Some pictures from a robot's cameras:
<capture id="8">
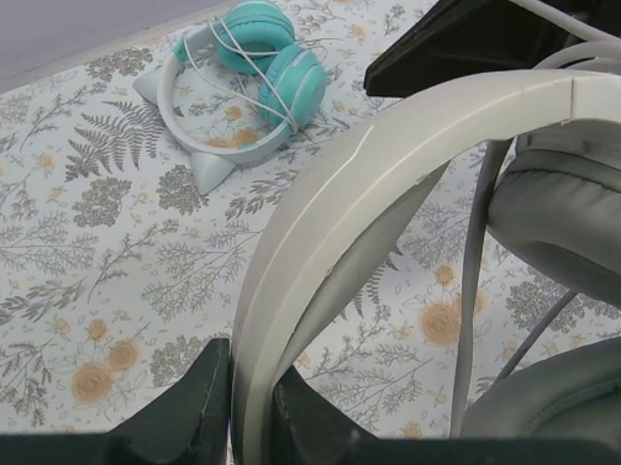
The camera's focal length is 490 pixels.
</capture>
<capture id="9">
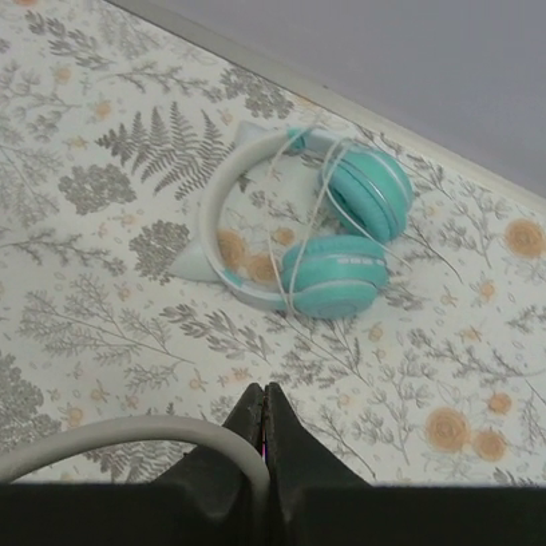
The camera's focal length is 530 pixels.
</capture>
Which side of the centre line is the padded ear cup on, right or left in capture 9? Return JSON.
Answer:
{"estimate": "right"}
